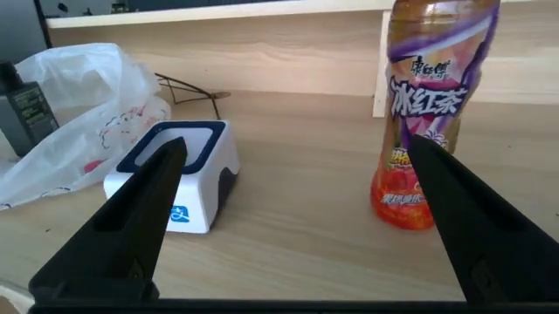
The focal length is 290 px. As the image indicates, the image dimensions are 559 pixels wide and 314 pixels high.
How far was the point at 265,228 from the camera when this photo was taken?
0.893ft

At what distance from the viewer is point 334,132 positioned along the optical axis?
43.1 centimetres

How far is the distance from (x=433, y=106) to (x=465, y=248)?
0.133m

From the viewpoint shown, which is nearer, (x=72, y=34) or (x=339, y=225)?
(x=339, y=225)

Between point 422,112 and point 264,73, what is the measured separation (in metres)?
0.474

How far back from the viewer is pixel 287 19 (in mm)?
550

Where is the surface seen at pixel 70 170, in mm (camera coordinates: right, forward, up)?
(-250, 343, -16)

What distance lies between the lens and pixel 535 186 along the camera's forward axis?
289mm

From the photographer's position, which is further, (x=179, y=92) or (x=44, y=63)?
(x=179, y=92)

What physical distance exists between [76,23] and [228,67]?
336 millimetres

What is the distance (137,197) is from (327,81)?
1.768 feet

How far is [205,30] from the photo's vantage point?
24.67 inches

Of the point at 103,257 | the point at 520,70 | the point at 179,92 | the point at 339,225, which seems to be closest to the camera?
the point at 103,257

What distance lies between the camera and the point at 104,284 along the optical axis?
61mm

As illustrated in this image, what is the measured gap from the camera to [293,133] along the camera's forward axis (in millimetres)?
442

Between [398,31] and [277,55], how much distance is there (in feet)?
1.425

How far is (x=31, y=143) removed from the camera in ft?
1.406

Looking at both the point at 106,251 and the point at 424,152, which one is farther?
the point at 424,152

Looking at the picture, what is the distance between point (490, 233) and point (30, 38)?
2.900ft

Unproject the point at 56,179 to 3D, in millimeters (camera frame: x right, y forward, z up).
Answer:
(-260, 335, -26)

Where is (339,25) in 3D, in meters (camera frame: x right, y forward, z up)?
(0.109, 0.520, 0.239)

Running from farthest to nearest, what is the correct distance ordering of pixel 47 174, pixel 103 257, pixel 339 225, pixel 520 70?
pixel 520 70, pixel 47 174, pixel 339 225, pixel 103 257

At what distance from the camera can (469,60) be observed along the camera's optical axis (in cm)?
17.4
